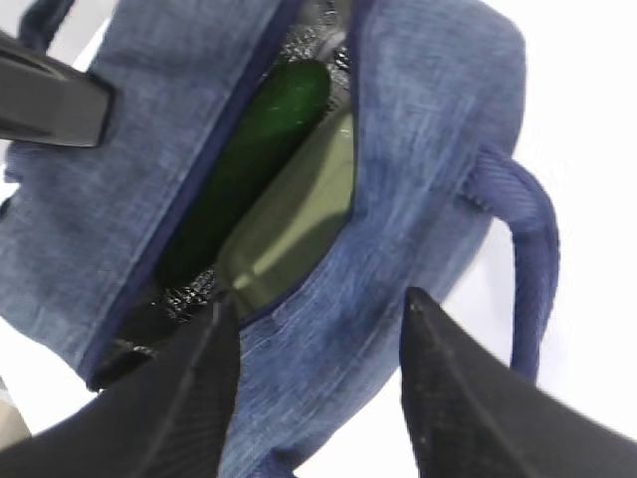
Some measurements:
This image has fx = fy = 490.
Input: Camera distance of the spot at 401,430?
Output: 30.3 centimeters
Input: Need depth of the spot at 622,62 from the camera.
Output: 29.0 centimeters
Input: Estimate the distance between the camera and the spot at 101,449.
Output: 6.1 centimeters
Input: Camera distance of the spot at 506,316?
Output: 28.4 centimeters
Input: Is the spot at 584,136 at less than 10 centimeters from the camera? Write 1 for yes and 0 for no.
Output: 0
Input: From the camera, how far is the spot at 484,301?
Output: 29.3 centimeters
